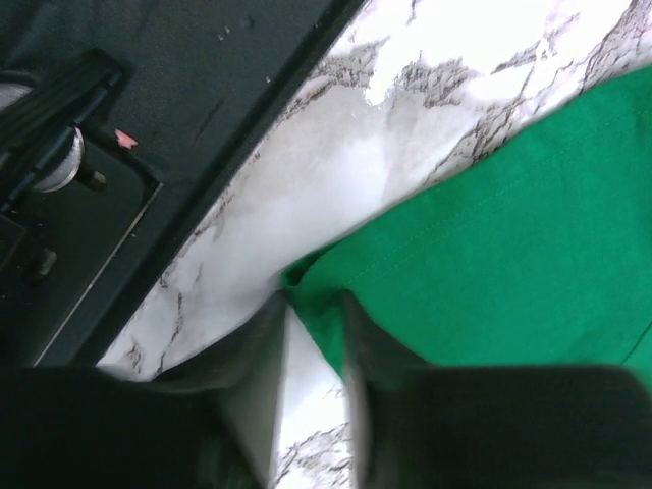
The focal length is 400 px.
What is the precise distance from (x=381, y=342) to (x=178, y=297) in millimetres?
86

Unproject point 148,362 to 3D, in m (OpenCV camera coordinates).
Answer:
(-0.070, 0.045, 0.154)

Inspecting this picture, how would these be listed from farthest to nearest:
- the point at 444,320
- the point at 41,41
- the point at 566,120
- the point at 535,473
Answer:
the point at 444,320 → the point at 566,120 → the point at 41,41 → the point at 535,473

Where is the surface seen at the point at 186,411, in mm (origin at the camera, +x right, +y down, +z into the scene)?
(-17, 19, 46)

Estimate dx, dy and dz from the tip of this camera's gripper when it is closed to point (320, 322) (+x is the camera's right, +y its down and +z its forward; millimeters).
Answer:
(3, 10, 6)

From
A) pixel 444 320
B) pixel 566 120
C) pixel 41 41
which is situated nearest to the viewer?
pixel 41 41

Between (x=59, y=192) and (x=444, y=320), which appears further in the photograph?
(x=444, y=320)

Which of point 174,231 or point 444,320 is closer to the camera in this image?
point 174,231

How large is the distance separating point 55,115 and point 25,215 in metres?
0.033

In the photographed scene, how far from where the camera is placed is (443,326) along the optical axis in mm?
168

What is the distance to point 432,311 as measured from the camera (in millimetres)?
165

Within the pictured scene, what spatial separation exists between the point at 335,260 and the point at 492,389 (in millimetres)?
116

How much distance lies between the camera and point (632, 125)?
14.9cm

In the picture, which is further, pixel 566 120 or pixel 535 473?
pixel 566 120

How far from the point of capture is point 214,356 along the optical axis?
8.6 centimetres

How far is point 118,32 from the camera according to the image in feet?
0.375

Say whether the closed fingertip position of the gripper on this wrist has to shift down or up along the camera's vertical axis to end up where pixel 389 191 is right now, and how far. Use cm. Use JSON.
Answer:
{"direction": "up", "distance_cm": 4.0}

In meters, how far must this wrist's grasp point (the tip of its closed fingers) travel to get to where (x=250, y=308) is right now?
0.025

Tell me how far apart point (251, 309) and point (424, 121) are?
93mm

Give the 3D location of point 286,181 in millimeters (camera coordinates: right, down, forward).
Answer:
(-14, -22, 138)

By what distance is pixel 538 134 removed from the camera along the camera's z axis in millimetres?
145

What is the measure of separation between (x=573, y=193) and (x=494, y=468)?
156 millimetres

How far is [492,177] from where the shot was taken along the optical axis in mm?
148

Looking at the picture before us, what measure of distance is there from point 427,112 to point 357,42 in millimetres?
33

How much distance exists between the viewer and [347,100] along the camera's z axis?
132mm

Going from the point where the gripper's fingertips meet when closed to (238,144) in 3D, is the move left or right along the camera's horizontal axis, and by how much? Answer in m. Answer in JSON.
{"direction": "left", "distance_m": 0.023}

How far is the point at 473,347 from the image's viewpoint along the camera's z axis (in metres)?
0.175
